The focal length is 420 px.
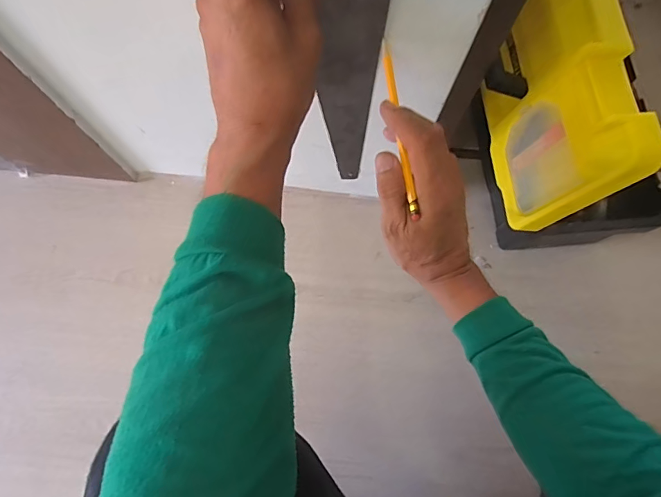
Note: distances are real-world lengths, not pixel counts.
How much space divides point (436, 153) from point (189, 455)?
0.28 m

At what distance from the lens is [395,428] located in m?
0.64

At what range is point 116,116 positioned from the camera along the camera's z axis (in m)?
0.54

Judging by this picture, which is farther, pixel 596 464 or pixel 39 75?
pixel 39 75

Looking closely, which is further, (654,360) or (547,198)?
(654,360)

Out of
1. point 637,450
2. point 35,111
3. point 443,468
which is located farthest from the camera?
point 443,468

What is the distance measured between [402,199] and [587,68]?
229mm

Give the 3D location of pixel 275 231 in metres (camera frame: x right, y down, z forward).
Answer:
(-0.034, -0.010, 0.257)

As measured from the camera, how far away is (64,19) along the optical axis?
41.5 cm

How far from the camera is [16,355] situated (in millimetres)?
654

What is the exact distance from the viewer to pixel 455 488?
2.018 feet

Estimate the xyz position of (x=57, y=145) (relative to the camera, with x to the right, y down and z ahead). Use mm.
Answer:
(-396, -149, 608)

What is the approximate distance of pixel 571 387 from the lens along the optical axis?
0.34m

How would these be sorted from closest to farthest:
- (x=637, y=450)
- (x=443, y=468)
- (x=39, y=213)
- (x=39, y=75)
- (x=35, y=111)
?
1. (x=637, y=450)
2. (x=39, y=75)
3. (x=35, y=111)
4. (x=443, y=468)
5. (x=39, y=213)

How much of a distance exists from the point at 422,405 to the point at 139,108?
584 millimetres

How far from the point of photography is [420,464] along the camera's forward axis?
0.62 meters

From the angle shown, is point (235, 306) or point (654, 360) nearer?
point (235, 306)

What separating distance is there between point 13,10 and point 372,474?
69.4 cm

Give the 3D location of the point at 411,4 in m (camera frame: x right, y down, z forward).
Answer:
(0.063, -0.190, 0.331)

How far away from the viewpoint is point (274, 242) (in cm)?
25.1

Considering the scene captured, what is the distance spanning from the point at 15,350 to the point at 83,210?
24.3 centimetres

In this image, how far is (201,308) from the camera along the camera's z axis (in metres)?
0.22

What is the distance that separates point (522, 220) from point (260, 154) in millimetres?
389
